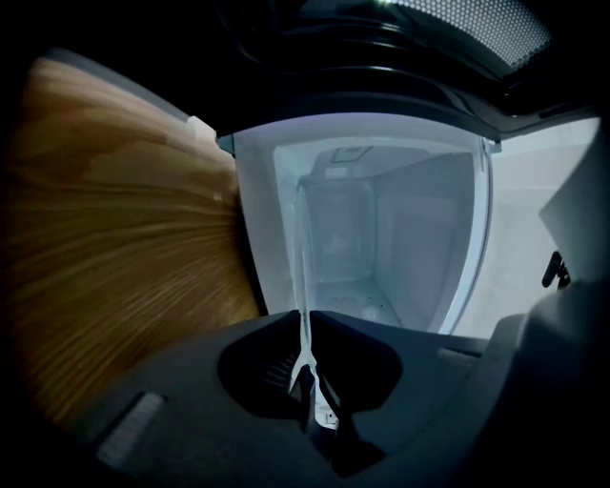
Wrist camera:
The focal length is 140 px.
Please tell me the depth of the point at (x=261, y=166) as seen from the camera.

9.2 cm from the camera.

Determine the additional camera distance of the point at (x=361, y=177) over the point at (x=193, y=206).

About 24.5 cm further away.

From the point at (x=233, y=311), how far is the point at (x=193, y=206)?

About 8.0 cm.

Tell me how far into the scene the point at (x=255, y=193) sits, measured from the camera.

The depth is 9.6 cm.

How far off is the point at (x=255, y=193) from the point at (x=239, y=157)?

Best guess: 2.8 cm.

